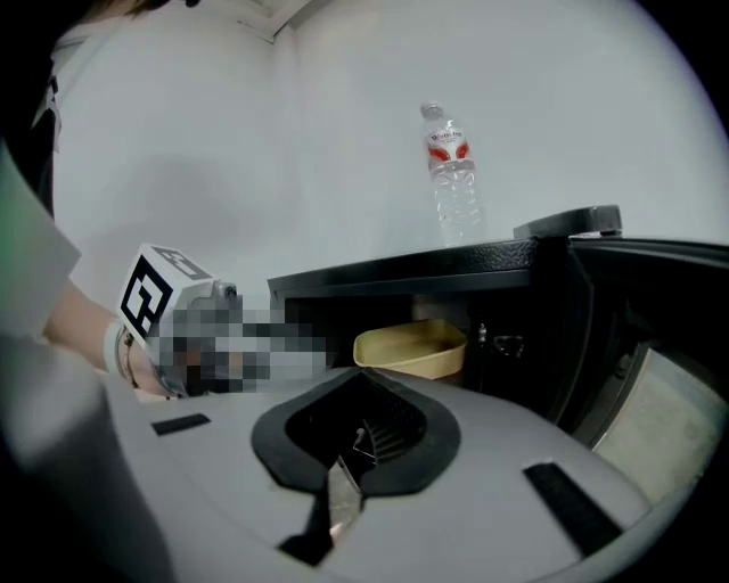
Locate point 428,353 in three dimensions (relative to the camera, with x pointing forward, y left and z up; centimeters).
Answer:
(27.6, -11.0, -11.3)

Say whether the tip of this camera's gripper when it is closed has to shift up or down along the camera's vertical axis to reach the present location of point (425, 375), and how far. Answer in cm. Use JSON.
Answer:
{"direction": "down", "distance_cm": 6.7}

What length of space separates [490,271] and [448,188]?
0.493 feet

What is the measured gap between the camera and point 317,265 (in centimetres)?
65.5

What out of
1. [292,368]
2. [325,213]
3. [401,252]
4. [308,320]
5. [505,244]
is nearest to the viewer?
[505,244]

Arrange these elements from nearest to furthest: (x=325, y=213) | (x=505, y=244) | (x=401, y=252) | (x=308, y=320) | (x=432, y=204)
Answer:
(x=505, y=244) → (x=308, y=320) → (x=432, y=204) → (x=401, y=252) → (x=325, y=213)

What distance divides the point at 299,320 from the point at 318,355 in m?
0.156

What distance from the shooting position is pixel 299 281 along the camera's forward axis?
0.228 m

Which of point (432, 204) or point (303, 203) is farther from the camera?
point (303, 203)

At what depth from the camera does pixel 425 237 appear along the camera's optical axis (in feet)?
1.503

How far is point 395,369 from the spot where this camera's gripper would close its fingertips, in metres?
0.127

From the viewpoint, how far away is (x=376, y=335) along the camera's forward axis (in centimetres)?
30.5

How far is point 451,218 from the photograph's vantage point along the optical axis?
0.691ft

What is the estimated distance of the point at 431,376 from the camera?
0.708 ft

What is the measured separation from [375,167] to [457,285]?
0.508 m

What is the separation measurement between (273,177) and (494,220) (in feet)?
2.594

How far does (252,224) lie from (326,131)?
444 mm

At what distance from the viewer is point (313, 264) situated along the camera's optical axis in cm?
66.2

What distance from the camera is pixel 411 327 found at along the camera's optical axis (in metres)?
0.316

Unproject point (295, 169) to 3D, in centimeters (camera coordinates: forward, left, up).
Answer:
(59.7, 28.6, 48.9)

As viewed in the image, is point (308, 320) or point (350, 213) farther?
point (350, 213)

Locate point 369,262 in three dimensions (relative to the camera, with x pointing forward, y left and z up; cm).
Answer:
(16.4, -0.4, 2.5)

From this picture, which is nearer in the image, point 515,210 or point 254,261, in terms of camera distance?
point 515,210

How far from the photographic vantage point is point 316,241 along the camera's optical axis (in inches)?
24.86

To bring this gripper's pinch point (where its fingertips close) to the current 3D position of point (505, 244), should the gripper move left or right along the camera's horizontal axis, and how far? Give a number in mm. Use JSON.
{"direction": "right", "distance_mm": 107}

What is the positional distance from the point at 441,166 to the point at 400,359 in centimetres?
29.3

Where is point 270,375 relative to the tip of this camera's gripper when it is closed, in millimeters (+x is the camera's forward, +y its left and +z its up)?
(9, 67, -15)
